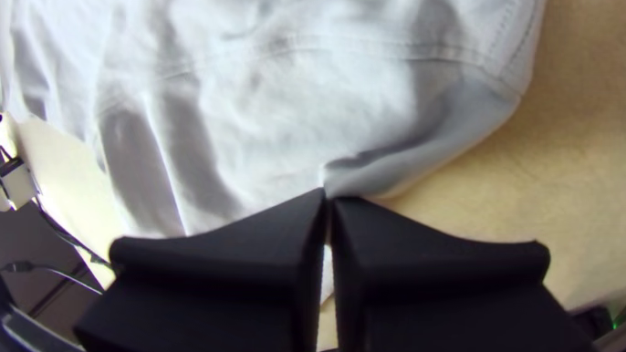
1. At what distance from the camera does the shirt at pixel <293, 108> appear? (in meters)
around 0.105m
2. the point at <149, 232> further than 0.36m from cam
no
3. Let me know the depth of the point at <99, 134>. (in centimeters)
around 14.7cm
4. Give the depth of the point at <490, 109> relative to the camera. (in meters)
around 0.083m
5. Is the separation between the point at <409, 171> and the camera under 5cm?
no
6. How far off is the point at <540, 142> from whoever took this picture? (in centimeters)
around 8.9cm
